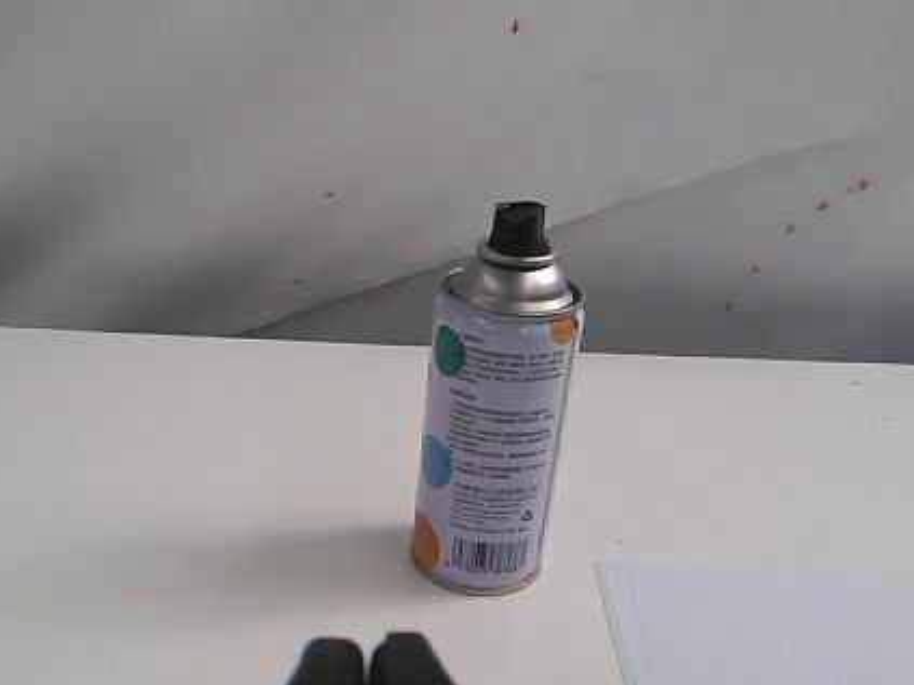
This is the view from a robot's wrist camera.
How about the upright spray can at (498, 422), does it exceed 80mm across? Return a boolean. false
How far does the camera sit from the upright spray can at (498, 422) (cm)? approx. 38.5cm
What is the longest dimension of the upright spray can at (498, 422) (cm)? approx. 16.4cm
